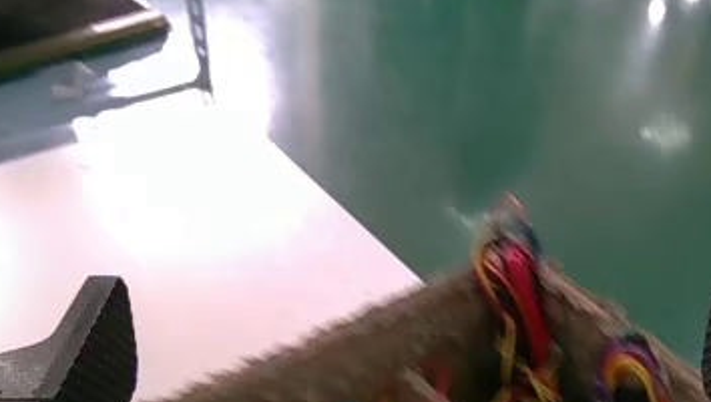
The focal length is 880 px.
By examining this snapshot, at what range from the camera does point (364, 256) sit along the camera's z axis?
0.871 m

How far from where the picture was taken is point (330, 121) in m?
2.319

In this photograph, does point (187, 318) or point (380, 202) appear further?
point (380, 202)

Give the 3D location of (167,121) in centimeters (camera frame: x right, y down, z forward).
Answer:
(-23.5, -9.8, 110.6)

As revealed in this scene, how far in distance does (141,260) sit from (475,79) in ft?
5.717

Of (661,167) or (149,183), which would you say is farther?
(661,167)

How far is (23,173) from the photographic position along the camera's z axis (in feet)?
3.332

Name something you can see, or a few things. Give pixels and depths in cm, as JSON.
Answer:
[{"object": "box", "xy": [424, 362], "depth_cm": 42.3}]

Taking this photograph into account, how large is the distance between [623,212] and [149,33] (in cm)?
109.6

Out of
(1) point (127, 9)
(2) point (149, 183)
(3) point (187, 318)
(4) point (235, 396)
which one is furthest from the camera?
(1) point (127, 9)

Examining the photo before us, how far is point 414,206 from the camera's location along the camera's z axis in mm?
1992

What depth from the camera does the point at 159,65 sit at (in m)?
1.876

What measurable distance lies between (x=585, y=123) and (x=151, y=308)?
168.7cm

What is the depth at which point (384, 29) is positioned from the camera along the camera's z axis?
277.7 centimetres

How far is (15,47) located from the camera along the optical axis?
1665 millimetres

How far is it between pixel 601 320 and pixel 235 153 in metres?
0.691

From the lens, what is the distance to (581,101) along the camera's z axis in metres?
2.371

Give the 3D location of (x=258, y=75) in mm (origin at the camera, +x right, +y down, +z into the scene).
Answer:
(-280, -358, 2545)
